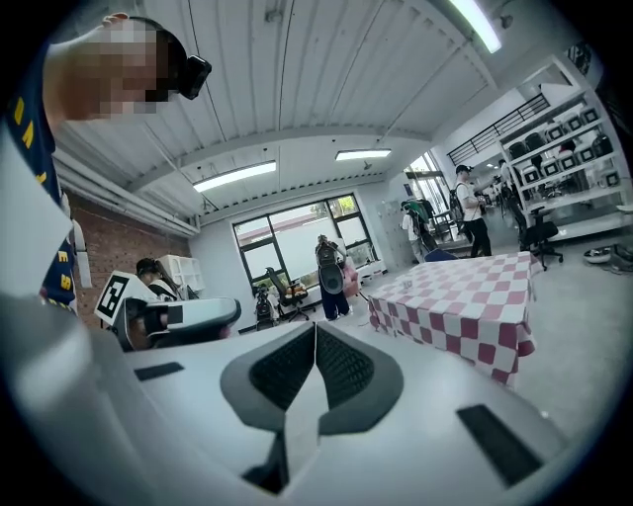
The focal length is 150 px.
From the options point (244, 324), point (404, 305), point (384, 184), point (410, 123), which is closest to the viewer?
point (404, 305)

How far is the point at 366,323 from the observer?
2.02 metres

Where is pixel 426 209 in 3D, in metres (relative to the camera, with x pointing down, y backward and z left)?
(-1.361, -4.320, -3.750)

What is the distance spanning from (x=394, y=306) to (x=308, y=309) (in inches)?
111.47

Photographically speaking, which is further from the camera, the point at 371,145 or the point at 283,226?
the point at 283,226

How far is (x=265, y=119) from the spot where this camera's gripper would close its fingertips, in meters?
2.25

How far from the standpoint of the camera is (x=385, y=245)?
3.83 meters

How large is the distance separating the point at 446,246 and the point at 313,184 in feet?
12.68

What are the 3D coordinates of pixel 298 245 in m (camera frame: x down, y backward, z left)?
(-0.089, -3.929, 0.489)

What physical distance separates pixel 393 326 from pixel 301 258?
326.8 centimetres

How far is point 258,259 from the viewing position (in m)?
3.68

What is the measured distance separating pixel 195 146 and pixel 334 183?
333.8 centimetres

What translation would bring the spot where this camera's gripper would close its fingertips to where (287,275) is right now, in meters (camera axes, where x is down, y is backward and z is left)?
(0.627, -3.666, 0.749)

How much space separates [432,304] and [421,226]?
321.5cm

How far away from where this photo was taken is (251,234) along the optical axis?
12.123 ft

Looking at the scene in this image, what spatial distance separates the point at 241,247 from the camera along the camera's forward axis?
3.60 meters

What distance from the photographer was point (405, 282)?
2.418ft

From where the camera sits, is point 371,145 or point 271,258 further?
point 271,258

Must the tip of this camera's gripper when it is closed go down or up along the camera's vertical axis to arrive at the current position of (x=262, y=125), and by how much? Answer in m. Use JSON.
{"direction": "up", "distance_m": 1.651}

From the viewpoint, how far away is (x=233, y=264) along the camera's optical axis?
3272 millimetres

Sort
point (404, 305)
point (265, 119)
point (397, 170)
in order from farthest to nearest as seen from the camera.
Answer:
point (397, 170)
point (265, 119)
point (404, 305)

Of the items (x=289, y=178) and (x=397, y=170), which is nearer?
(x=289, y=178)

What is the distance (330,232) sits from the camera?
4.17 metres

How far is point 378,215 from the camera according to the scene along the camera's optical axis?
3.75 m

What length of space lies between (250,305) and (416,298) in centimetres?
348.9

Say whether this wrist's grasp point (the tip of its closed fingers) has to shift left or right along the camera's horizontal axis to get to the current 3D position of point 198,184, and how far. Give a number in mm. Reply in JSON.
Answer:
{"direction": "left", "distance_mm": 1586}

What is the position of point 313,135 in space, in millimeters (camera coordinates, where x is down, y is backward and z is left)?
(-1620, -1837, 51)
